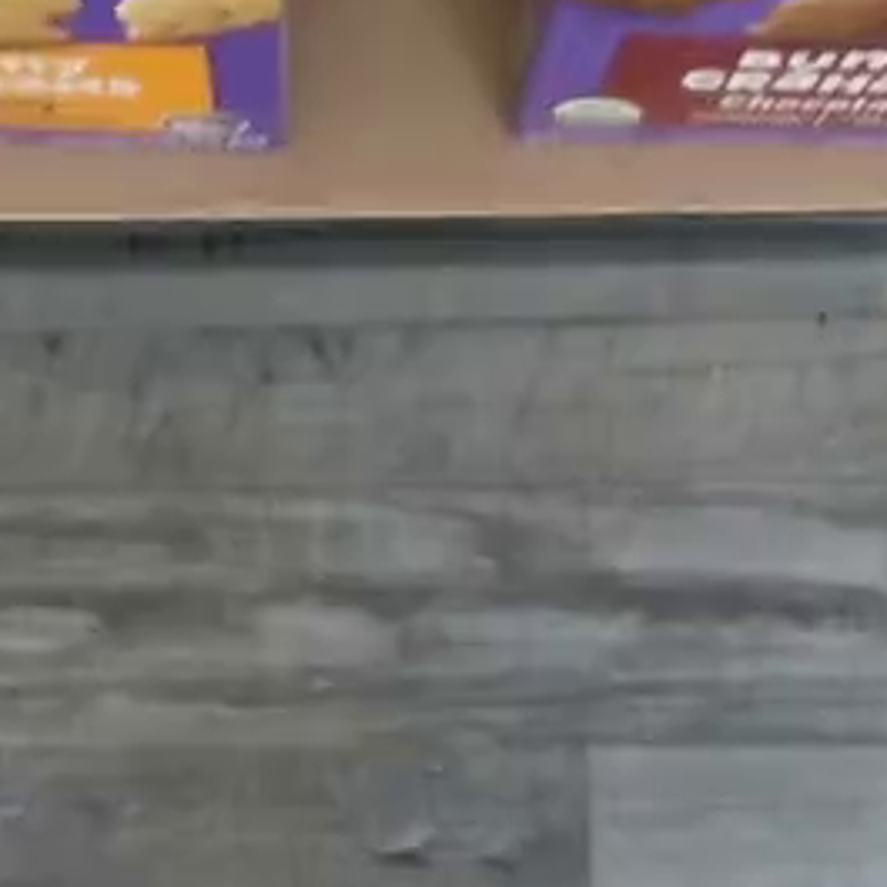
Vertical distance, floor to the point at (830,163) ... 70 mm.
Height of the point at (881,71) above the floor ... 134 mm.
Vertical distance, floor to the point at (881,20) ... 166 mm.
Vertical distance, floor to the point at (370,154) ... 68 mm.
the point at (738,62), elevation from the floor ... 137 mm.
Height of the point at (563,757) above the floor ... 0 mm.
